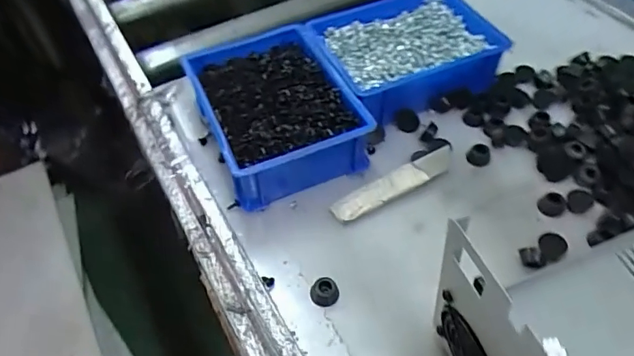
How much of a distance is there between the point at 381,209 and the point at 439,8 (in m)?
0.288

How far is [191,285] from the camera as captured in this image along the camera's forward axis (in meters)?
1.463

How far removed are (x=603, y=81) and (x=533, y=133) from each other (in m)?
0.116

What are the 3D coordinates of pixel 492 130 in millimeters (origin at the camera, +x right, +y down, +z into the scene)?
(189, -51, 539)

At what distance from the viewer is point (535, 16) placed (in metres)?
0.854

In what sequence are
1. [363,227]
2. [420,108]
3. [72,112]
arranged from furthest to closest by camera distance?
[72,112], [420,108], [363,227]

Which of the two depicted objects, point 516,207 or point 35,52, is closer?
point 516,207

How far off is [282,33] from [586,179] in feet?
1.179

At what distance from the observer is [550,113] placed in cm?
55.8

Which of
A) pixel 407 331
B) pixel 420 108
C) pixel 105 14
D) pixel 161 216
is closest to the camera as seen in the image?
pixel 407 331

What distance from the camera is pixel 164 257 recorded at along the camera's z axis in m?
1.451

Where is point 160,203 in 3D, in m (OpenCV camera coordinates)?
(-0.429, 0.071, 1.374)

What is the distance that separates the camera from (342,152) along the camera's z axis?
1.632 feet

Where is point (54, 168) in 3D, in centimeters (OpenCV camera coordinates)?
(-71.1, -2.6, 135.5)

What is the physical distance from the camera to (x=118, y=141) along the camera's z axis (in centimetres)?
116.9

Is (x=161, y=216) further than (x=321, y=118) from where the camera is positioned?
Yes

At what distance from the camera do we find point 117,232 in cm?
142.5

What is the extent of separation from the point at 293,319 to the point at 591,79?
41.9 cm

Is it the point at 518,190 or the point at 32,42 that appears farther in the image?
the point at 32,42

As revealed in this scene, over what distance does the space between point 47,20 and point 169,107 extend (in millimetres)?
516

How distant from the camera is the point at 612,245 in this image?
41.3 cm

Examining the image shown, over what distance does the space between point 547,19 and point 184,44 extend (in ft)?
1.975

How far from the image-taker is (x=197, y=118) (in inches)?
22.34
